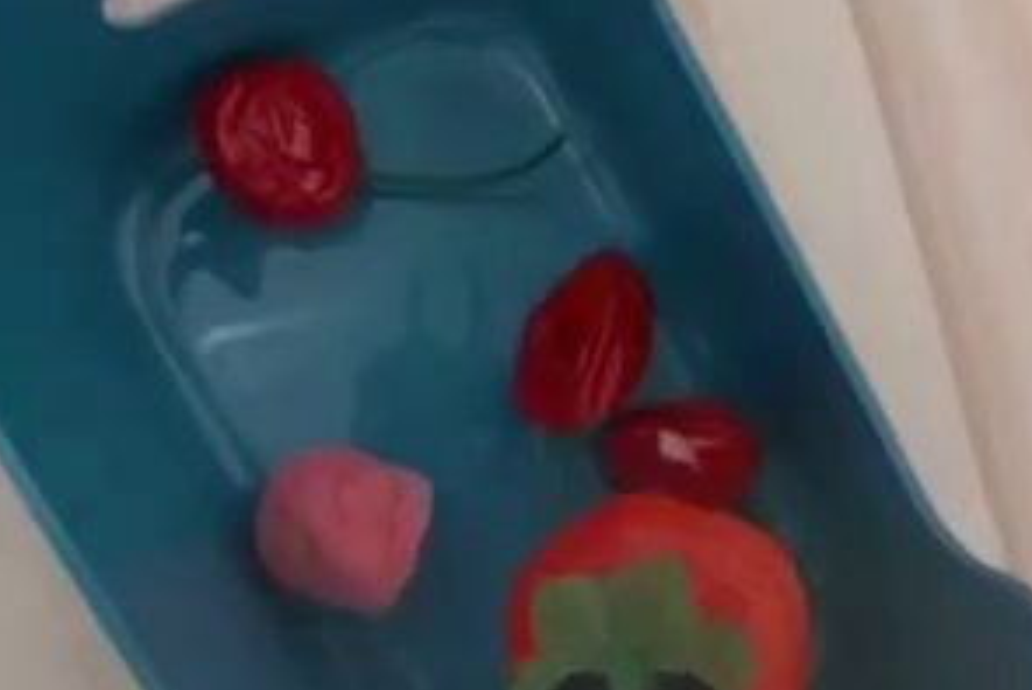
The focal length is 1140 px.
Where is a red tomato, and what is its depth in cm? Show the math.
Pixel: (589, 334)
Edges: (522, 411), (649, 285)
Size in the image = √((649 - 522)² + (411 - 285)²) = 179 px
True size ≈ 2.8 cm
Distance from the camera = focal length · true size / size in the image = 1140 · 2.8 / 179 = 17.8 cm
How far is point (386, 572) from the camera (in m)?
0.17
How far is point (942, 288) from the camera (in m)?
0.20
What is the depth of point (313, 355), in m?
0.19
